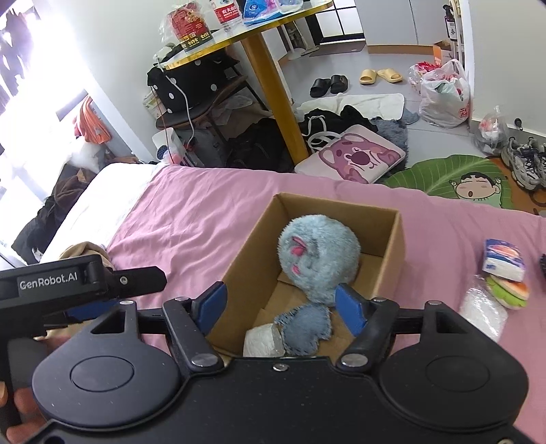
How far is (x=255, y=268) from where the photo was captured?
301 millimetres

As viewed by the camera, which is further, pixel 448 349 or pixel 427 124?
pixel 427 124

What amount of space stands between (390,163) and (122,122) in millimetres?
1379

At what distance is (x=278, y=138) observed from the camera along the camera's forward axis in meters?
1.132

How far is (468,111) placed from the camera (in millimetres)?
887

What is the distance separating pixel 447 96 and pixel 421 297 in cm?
106.5

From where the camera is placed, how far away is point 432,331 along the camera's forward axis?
0.214 ft

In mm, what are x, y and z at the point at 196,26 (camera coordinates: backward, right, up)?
(-541, -246, 579)

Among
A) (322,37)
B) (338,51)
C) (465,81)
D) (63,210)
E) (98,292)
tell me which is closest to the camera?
(98,292)

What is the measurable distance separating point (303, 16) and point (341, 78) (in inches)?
48.43

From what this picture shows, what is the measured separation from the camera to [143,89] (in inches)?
43.89

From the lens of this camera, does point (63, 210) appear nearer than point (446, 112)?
No

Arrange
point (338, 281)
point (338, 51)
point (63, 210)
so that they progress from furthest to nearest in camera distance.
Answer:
point (338, 51) > point (63, 210) > point (338, 281)

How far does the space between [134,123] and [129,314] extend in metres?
1.456

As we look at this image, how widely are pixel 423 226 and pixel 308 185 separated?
0.644ft

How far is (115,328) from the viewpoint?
71mm

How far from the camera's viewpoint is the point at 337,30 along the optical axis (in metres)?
2.166

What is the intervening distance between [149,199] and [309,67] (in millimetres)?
2084

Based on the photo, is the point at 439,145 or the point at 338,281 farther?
the point at 439,145

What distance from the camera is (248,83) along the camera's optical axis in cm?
129.2

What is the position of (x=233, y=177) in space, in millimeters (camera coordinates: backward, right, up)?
(-503, -96, 98)

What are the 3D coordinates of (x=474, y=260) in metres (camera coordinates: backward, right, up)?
(-0.249, 0.242, -0.043)

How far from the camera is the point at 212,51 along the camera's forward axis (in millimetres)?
466
